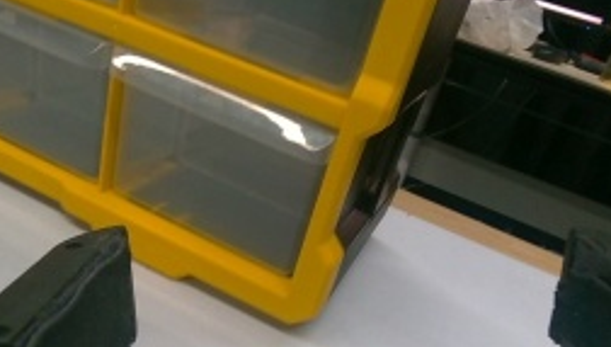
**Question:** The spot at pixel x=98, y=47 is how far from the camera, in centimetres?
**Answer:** Roughly 25.4 cm.

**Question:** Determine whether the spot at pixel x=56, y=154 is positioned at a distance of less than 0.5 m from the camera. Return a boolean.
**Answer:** True

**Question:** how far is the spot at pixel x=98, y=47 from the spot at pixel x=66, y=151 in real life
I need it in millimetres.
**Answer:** Roughly 70 mm.

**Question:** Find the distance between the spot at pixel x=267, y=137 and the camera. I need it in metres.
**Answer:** Roughly 0.230 m.

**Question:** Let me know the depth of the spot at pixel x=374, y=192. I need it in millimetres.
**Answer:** Roughly 294 mm.

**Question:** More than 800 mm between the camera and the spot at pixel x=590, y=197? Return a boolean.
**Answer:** True

